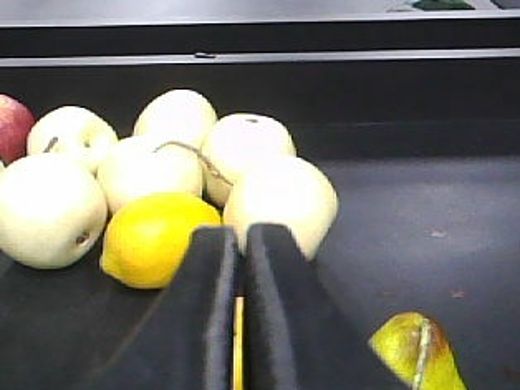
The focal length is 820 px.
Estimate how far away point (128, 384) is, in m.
0.076
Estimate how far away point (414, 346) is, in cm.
41.2
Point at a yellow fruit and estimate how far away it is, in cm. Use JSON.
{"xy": [148, 234], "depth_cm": 56.5}
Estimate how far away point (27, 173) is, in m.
0.597
